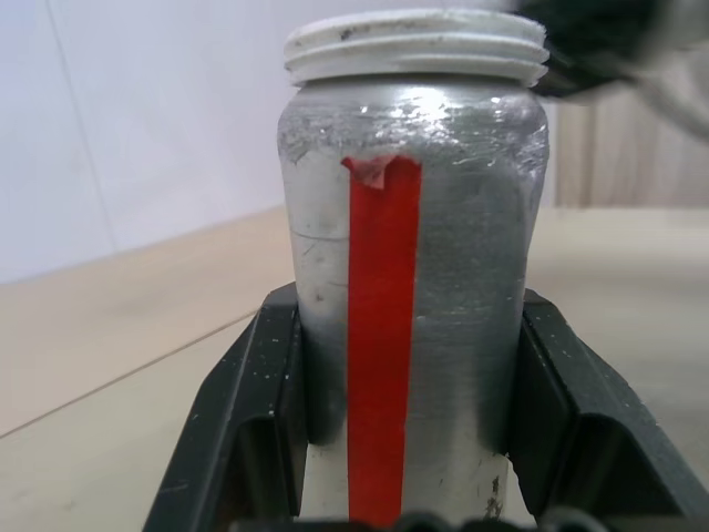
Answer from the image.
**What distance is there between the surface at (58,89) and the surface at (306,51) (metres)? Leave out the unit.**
0.647

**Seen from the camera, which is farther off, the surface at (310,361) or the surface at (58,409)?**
surface at (58,409)

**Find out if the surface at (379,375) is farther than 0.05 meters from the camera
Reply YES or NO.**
YES

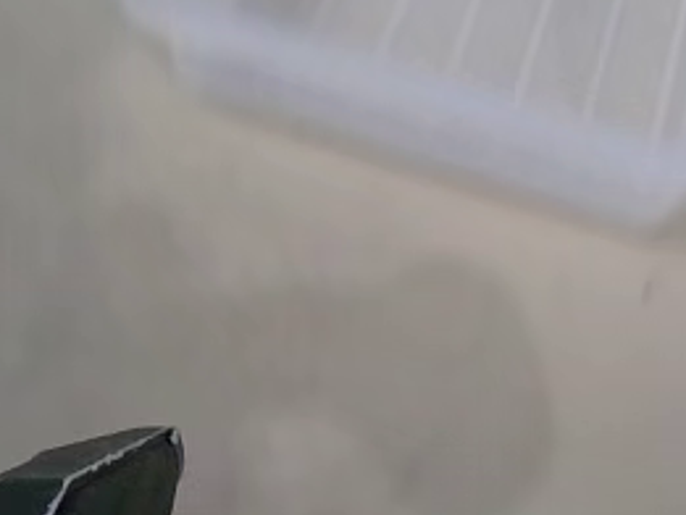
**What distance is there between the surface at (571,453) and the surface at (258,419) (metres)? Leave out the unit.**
0.053

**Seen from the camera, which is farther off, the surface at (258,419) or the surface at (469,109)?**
surface at (469,109)

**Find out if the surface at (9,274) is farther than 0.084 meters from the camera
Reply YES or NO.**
YES

